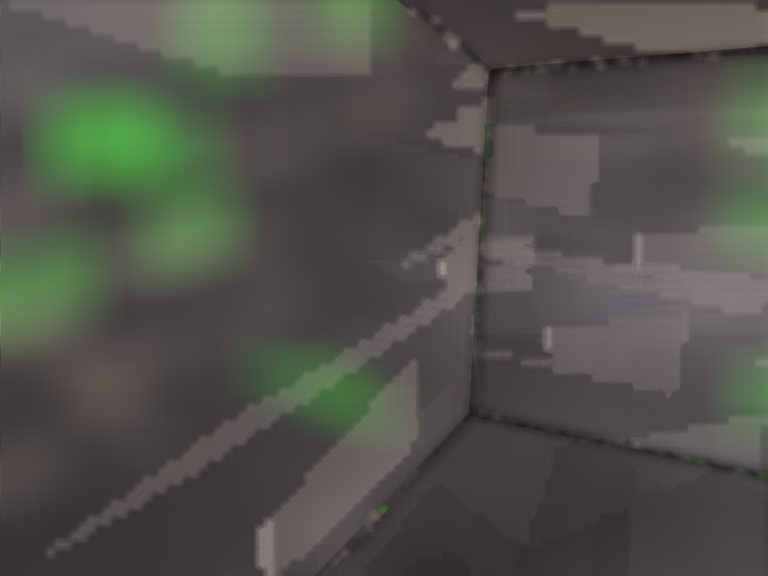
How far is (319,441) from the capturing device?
13.2cm

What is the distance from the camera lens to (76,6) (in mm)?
68

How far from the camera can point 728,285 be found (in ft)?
0.64

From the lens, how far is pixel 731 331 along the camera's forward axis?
197mm

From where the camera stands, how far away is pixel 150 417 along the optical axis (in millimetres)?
85

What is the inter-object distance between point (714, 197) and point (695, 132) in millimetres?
24

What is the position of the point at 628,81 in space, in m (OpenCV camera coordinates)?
(0.091, -0.077, 0.202)

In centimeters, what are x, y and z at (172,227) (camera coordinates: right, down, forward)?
(-3.3, -1.0, 8.5)

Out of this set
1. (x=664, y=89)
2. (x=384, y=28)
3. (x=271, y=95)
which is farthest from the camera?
(x=664, y=89)

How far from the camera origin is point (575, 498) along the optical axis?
0.588 ft

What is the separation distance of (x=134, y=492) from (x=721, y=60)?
21.8cm

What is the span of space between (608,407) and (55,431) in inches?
7.97

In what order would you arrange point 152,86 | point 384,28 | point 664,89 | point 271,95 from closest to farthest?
point 152,86
point 271,95
point 384,28
point 664,89

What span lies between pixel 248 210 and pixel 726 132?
0.17 meters

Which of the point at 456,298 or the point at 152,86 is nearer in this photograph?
the point at 152,86

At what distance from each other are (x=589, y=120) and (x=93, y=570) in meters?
0.21

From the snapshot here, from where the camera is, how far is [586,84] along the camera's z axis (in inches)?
8.20

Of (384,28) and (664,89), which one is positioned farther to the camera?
(664,89)

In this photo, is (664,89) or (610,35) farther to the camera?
(664,89)

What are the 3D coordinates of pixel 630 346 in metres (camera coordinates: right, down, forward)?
(0.097, 0.023, 0.213)

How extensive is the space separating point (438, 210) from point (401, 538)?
105mm

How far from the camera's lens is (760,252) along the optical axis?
19.0 centimetres

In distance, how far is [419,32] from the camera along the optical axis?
0.16 m
